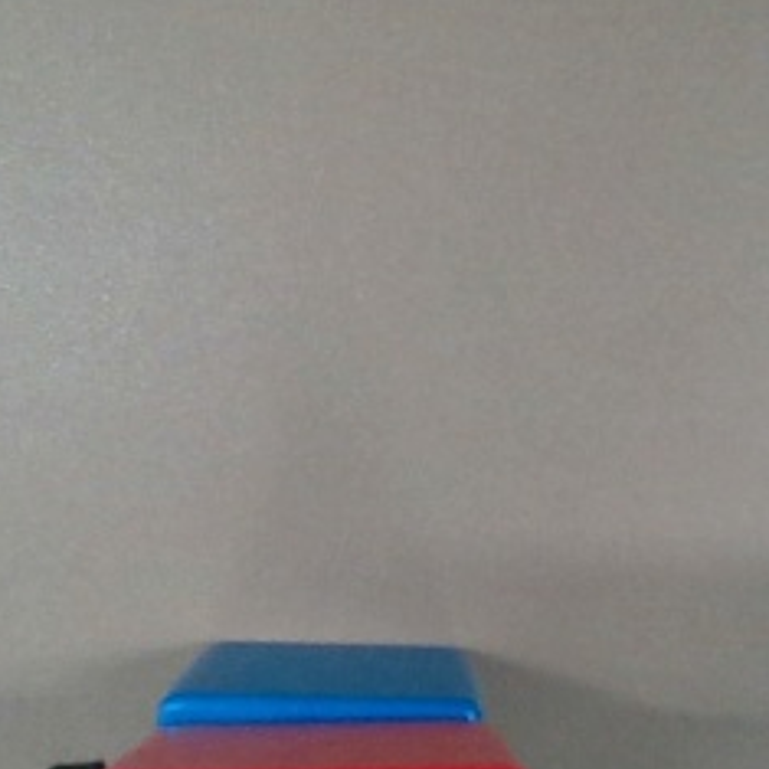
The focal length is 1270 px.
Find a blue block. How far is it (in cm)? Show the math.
Position in the image: (240, 685)
Opposite edges: (175, 683), (472, 683)
Size in pixels = 472 - 175 = 297 px
Physical size ≈ 4.8 cm
Depth = focal length · physical size / size in pixels = 1270 · 4.8 / 297 = 20.5 cm
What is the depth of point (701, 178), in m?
0.24
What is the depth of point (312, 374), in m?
0.24
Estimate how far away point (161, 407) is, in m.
0.24
